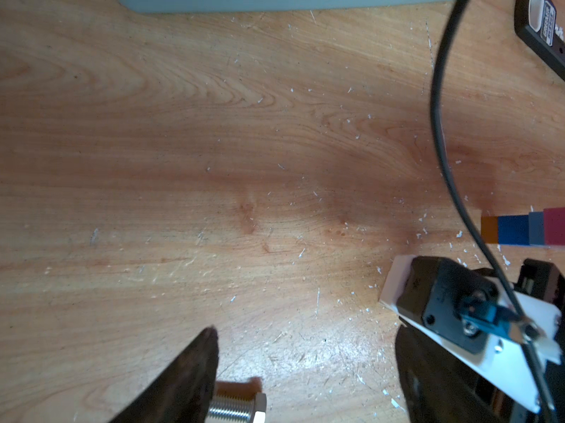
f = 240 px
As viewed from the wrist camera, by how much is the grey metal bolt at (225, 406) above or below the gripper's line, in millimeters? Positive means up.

-114

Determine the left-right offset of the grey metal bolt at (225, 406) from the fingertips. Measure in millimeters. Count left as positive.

57

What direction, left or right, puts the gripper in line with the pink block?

right

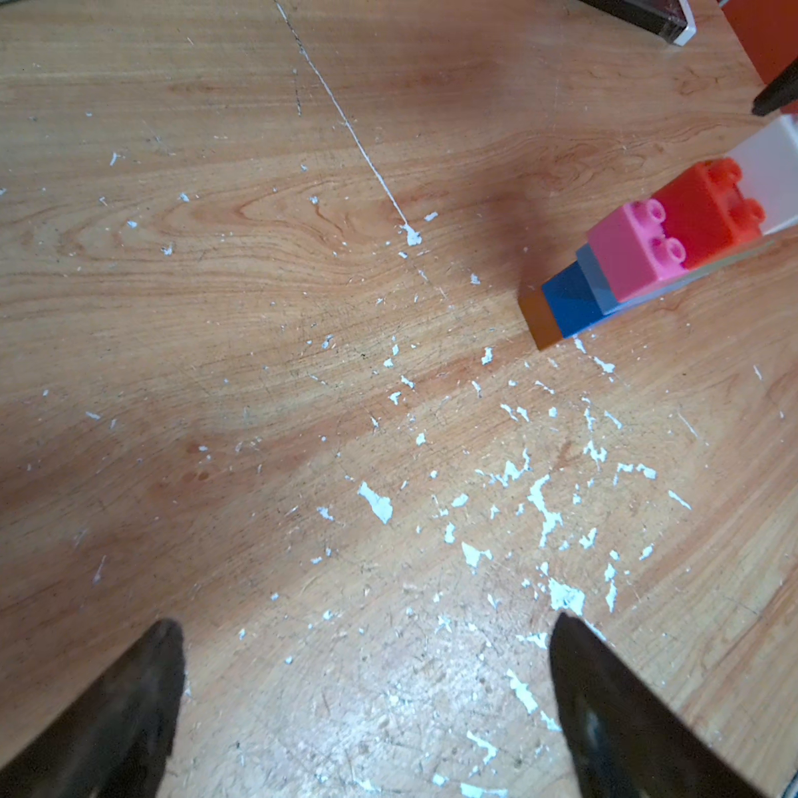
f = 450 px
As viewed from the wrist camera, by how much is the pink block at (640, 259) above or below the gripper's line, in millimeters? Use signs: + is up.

49

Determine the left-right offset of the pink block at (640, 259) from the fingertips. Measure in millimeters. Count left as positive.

-112

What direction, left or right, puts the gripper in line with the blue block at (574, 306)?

right

